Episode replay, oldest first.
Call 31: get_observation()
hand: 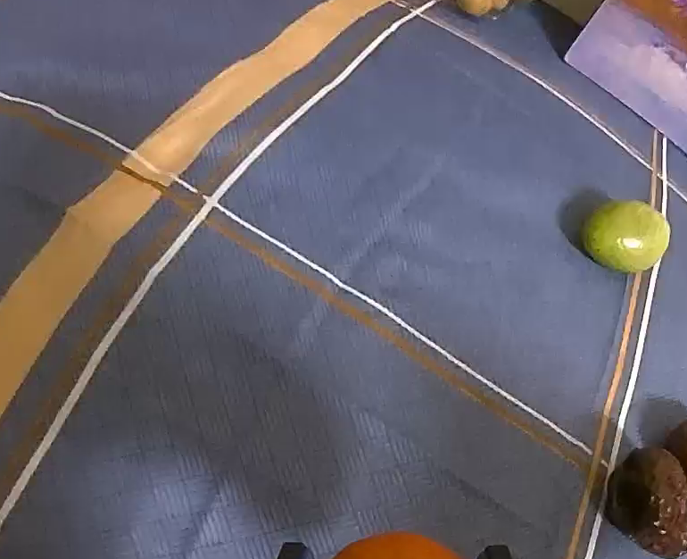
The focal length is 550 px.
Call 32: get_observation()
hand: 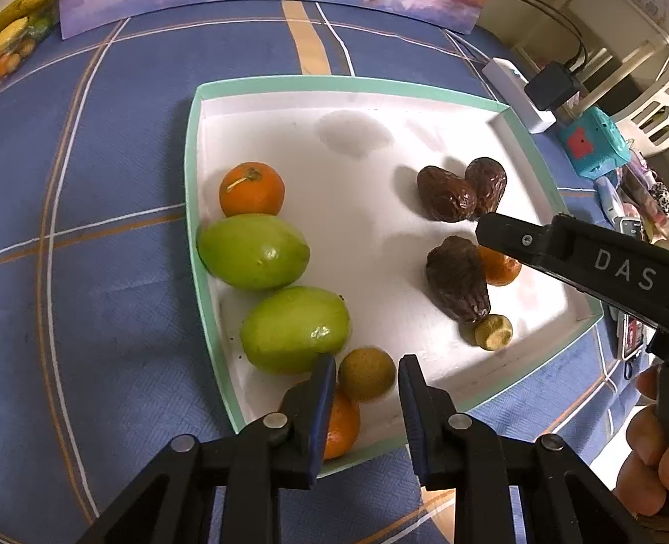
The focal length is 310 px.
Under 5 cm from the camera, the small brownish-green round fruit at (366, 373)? No
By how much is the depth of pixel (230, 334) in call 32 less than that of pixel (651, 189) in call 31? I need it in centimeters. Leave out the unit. 16.7
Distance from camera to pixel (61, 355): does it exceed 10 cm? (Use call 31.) Yes
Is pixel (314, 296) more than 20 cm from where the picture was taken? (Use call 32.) No
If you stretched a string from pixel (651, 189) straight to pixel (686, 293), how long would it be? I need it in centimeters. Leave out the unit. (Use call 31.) 7.9
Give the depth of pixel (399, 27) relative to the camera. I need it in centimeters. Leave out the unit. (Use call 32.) 30.0
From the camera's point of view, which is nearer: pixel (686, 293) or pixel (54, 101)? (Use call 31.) pixel (54, 101)
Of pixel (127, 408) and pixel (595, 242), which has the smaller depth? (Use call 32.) pixel (595, 242)
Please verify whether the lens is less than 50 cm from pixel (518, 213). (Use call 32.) Yes
